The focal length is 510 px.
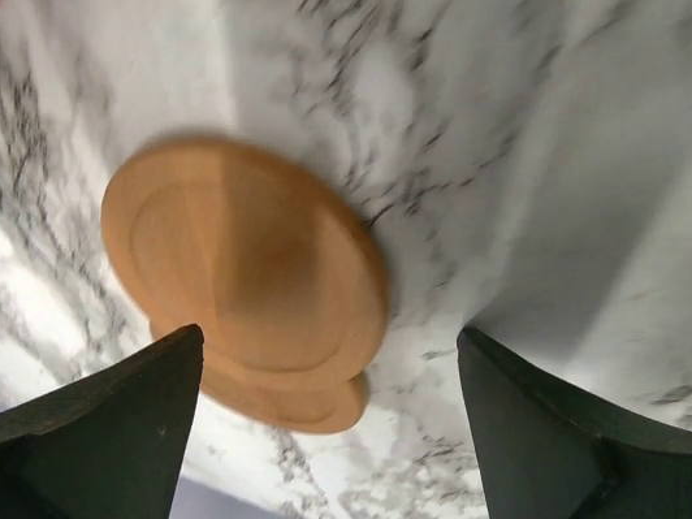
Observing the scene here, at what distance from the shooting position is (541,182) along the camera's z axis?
0.344 ft

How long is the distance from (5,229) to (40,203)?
36mm

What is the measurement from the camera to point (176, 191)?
5.32 inches

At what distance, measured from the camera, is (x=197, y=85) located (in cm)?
11.8

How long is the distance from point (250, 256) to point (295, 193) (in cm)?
2.7

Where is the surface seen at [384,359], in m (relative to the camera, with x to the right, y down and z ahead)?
(0.013, 0.034, 0.173)

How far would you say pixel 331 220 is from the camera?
0.407 ft

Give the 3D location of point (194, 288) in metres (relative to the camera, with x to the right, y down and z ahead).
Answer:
(-0.047, 0.009, 0.158)

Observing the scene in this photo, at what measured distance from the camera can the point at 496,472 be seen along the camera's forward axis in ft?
0.368

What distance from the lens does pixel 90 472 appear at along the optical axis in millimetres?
85

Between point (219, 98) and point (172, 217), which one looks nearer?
point (219, 98)

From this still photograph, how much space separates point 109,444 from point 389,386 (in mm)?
110

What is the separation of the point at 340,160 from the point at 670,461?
0.290 feet

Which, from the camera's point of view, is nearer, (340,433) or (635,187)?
(635,187)

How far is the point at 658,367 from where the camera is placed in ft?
0.427

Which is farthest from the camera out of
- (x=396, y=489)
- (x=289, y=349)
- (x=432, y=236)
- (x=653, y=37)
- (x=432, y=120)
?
(x=396, y=489)

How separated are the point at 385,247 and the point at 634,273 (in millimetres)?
59

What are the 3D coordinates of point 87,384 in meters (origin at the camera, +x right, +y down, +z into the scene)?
(-0.051, 0.025, 0.100)

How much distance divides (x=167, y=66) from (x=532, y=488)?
11.6 cm

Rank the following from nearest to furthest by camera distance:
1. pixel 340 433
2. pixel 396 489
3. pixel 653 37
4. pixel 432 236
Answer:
pixel 653 37, pixel 432 236, pixel 340 433, pixel 396 489

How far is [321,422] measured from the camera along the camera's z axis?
0.211 m

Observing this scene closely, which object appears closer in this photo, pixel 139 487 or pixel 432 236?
pixel 139 487

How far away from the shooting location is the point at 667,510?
5.3 cm
